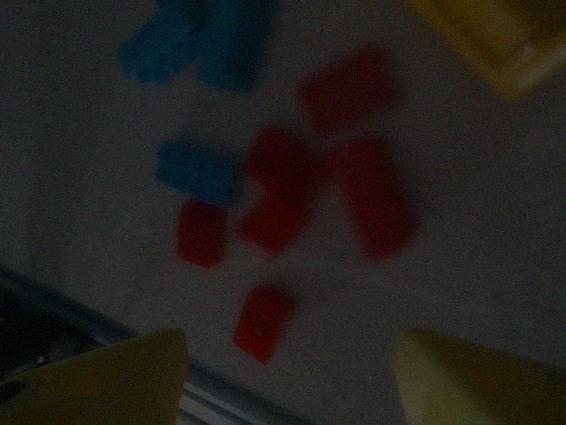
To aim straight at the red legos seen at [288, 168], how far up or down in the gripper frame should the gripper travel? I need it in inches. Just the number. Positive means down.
-0.3

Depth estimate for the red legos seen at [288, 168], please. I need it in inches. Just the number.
8.1

